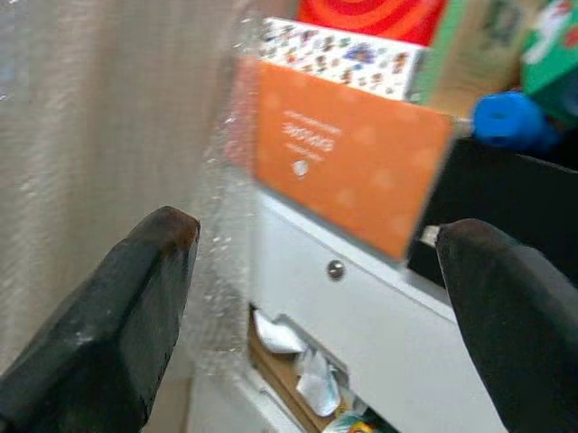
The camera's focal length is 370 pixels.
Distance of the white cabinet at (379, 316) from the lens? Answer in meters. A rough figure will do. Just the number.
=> 0.38
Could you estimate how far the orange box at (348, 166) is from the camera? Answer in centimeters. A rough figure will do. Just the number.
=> 36
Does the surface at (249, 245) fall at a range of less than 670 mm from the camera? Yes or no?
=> Yes.
